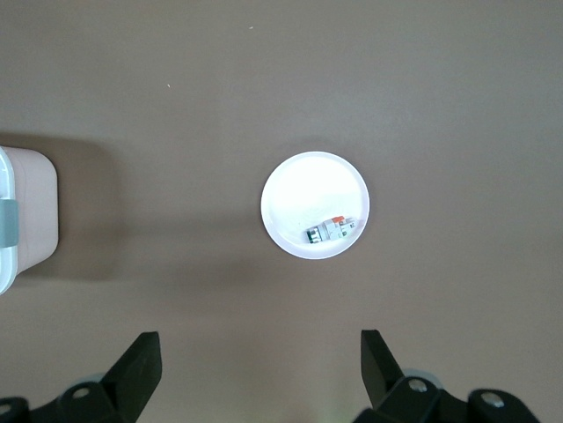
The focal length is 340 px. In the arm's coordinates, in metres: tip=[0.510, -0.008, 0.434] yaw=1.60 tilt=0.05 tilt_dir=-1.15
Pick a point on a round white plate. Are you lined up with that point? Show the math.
Round white plate: at (303, 189)
Where the gripper would land: (285, 214)
Gap right in the image ~ 0.032 m
Gap up in the image ~ 0.041 m
Image right, in the arm's axes = (cos(yaw), sin(yaw)) = (cos(1.60), sin(1.60)) = (-0.029, 1.000)
Image up, in the arm's axes = (-sin(yaw), cos(yaw)) = (-1.000, -0.029)
Move = gap right * image right + gap up * image up = 0.032 * (-0.029, 1.000) + 0.041 * (-1.000, -0.029) = (-0.042, 0.031) m
Goal = tip + move = (0.510, -0.008) + (-0.042, 0.031) = (0.468, 0.023) m
Distance to move = sqrt((-0.042)**2 + 0.031**2) = 0.052 m
Lined up (within 0.02 m)? 0.052 >= 0.02, so no
